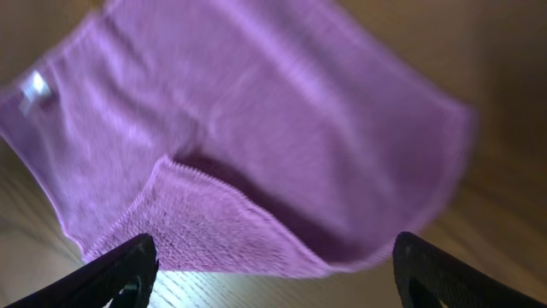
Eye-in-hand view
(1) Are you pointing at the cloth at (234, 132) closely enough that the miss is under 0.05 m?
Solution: yes
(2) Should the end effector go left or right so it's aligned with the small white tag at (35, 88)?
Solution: left
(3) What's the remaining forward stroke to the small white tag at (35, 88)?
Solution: roughly 0.177 m
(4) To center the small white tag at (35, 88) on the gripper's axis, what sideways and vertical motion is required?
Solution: left by 0.215 m; up by 0.021 m
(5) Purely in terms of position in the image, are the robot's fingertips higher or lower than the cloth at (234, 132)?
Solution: lower
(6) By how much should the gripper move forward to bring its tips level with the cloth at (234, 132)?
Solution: roughly 0.135 m
